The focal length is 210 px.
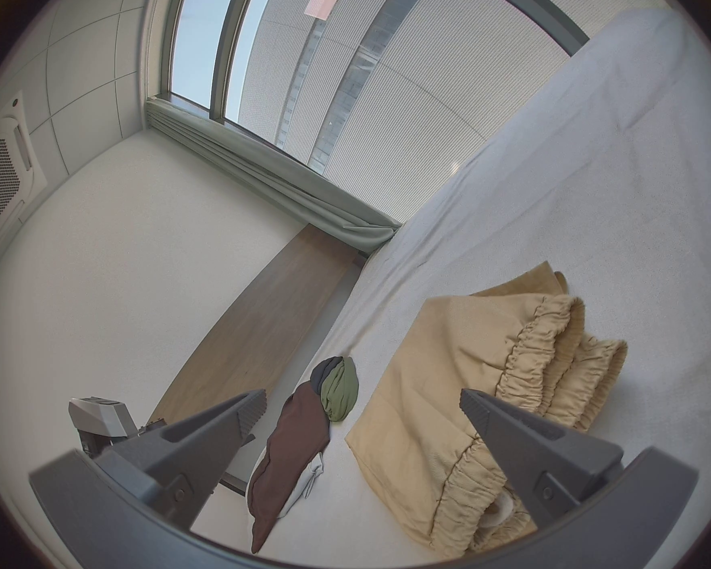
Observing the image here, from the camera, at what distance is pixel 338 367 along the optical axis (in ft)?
1.592

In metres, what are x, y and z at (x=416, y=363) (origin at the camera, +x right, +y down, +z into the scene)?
(0.070, 0.090, 0.227)

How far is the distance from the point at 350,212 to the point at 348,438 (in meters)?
1.143

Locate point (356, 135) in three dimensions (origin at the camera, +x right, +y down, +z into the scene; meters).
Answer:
(0.004, -0.795, 0.982)

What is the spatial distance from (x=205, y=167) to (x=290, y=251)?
1.033m

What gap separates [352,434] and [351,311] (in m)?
0.632

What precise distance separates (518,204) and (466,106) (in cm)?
81.9

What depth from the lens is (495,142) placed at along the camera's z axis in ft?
1.781

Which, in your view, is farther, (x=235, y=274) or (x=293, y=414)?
(x=235, y=274)

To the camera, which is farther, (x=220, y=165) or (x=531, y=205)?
(x=220, y=165)

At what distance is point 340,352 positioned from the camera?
24.11 inches

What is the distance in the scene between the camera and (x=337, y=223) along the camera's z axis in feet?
3.974

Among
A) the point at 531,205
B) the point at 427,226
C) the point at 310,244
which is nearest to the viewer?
the point at 531,205

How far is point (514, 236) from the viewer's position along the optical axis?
24.5 centimetres

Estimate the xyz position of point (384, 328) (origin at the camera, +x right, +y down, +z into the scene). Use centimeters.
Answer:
(6.6, 10.1, 46.7)

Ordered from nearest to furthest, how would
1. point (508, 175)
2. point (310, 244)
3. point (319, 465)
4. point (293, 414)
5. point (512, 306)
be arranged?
1. point (512, 306)
2. point (319, 465)
3. point (508, 175)
4. point (293, 414)
5. point (310, 244)

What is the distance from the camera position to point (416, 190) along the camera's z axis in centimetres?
106.3

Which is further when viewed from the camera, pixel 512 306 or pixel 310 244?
pixel 310 244

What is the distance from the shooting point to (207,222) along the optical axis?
110.7cm

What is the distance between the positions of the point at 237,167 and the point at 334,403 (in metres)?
1.503

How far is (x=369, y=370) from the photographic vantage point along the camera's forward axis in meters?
0.401

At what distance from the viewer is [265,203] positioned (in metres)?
1.342

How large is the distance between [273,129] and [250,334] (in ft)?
4.080
